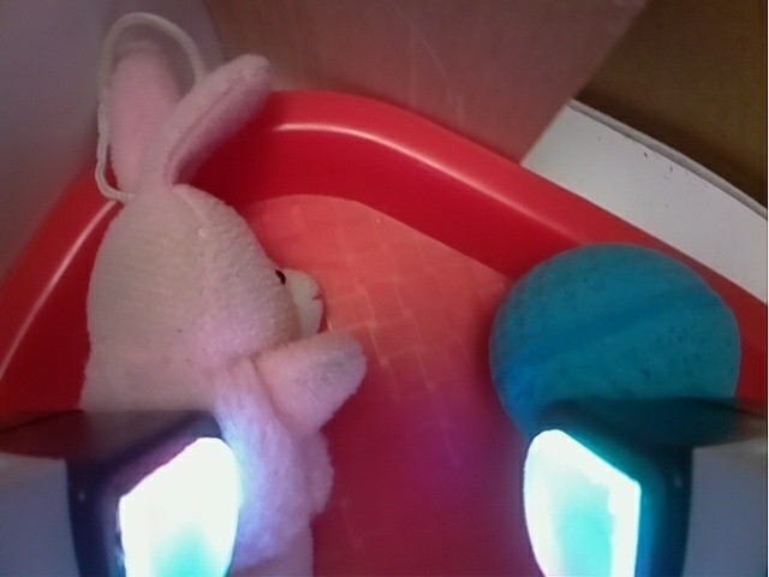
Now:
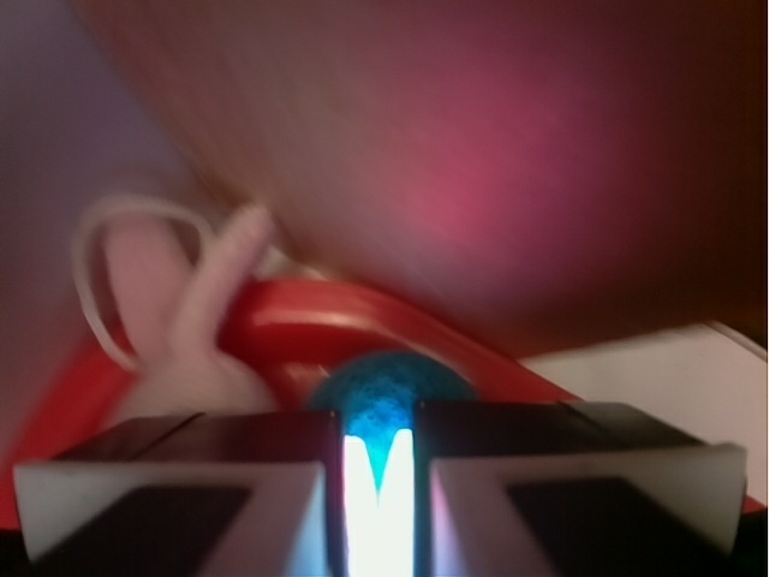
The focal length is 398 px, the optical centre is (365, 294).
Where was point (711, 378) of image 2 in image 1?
[728, 231]
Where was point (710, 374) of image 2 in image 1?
[727, 228]
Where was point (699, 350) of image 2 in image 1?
[714, 205]
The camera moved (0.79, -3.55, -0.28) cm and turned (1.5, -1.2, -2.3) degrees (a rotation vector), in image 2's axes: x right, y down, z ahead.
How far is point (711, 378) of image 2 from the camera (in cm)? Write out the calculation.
In image 1: (728, 231)
Lens distortion: too large to triangulate
Depth by eye ≈ 10.7 cm
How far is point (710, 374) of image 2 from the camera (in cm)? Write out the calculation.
In image 1: (727, 228)
Lens distortion: too large to triangulate
Depth by eye ≈ 10.8 cm
